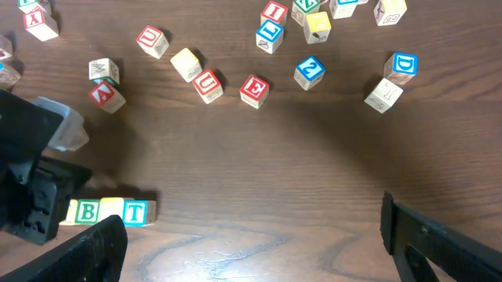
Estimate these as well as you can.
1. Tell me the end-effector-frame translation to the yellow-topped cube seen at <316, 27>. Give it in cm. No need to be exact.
9 centimetres to the right; 7 centimetres up; 33 centimetres forward
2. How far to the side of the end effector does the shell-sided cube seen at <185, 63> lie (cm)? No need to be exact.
9 centimetres to the left
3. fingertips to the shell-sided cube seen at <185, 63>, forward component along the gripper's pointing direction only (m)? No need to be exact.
~0.30 metres
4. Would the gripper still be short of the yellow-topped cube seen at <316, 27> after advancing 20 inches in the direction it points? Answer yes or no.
no
